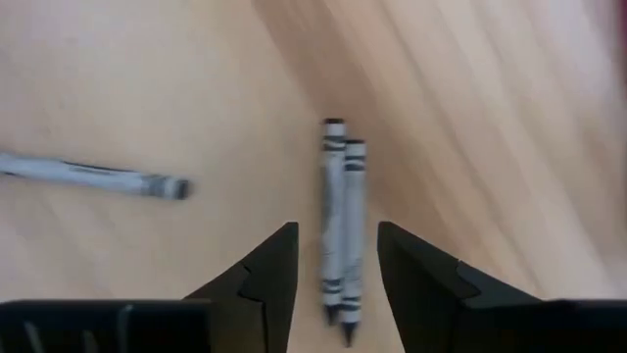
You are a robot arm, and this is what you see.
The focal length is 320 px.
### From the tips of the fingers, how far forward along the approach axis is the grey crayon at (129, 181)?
2cm

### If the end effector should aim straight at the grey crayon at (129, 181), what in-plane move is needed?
8cm left, 1cm up

